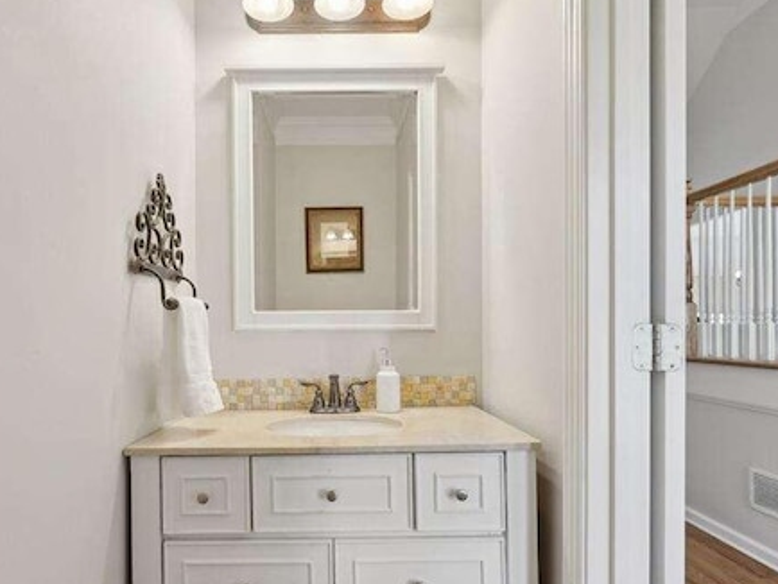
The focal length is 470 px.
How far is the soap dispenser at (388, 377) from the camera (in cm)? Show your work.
Endpoints: (386, 348), (388, 413)
Actual size ≈ 21.5 cm
Apparent size = √((388 − 386)² + (413 − 348)²) = 65 px
Distance = focal length × actual size ÷ apparent size = 470 × 21.5 ÷ 65 = 155.5 cm
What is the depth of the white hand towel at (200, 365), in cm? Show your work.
Endpoints: (184, 296), (204, 415)
Actual size ≈ 32.7 cm
Apparent size = √((204 − 184)² + (415 − 296)²) = 121 px
Distance = focal length × actual size ÷ apparent size = 470 × 32.7 ÷ 121 = 127.0 cm
